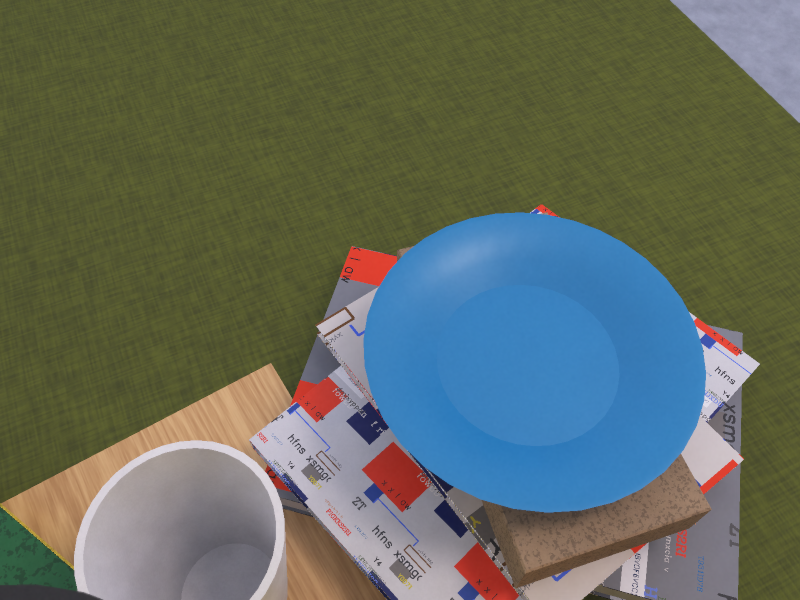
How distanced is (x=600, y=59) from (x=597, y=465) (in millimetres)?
352

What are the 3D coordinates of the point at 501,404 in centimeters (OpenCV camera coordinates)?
(4.2, 4.4, 30.5)

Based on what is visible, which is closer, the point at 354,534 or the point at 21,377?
the point at 354,534

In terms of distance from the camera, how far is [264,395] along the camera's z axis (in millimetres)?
384

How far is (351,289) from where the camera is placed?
0.40 m

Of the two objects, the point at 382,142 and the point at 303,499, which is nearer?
the point at 303,499

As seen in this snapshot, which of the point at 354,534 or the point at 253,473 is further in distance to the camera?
the point at 354,534

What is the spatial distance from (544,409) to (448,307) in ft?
0.20

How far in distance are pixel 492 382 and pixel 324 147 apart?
9.29 inches

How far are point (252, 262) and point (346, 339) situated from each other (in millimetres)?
103

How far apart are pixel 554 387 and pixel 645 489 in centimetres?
5.3

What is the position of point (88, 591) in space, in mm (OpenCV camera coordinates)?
(-102, 96, 241)

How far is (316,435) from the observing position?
34.1 cm

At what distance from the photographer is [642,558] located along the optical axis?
322 mm

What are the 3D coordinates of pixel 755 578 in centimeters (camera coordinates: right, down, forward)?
(16.3, 12.8, 33.6)

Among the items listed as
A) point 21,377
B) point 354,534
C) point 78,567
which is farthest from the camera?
point 21,377

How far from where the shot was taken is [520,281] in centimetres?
33.8

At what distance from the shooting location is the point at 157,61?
0.53m

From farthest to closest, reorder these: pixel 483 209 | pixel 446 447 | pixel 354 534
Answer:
pixel 483 209, pixel 354 534, pixel 446 447

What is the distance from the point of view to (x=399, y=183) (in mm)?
465

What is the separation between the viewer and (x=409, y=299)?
0.32m

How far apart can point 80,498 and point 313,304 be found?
0.15 m

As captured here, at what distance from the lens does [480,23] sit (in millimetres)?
553
